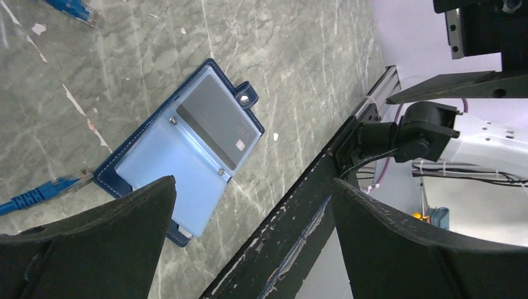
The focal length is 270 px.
depth reading for the pale grey rectangular credit card ... 26 cm
TCP to the card holder located at 193,142 along tool axis ... 8 cm
required lateral move for the pale grey rectangular credit card ... left
the card holder located at 193,142 horizontal offset from tool tip ... 6 cm to the left
